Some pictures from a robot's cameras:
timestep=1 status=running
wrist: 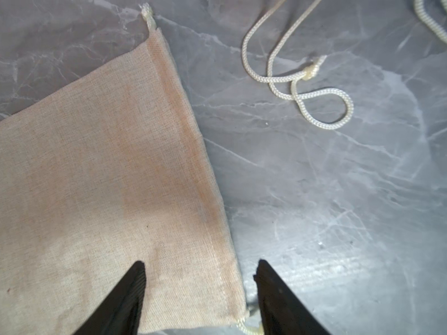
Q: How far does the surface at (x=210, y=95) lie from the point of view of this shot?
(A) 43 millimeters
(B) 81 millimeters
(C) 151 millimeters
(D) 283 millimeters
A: C
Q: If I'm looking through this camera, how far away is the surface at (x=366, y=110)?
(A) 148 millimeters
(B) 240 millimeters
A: A
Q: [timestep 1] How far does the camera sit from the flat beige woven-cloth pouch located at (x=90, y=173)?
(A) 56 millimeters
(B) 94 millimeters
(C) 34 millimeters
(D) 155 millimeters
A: D
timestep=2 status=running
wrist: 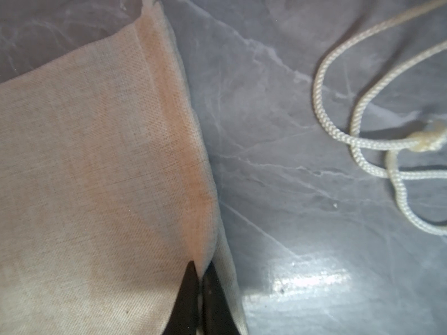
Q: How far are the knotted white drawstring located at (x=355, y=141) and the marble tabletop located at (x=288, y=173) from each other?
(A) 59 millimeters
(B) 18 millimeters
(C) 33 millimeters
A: C
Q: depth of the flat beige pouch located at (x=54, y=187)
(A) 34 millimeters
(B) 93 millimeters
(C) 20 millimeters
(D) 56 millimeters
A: B
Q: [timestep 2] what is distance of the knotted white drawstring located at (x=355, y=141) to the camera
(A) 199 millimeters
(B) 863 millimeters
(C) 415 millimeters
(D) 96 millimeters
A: D
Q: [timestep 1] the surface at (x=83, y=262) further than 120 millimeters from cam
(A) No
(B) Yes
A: B
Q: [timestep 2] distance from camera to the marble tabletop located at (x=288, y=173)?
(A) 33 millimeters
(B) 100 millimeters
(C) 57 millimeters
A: B
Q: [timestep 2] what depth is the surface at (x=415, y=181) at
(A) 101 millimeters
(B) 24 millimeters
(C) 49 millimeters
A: A
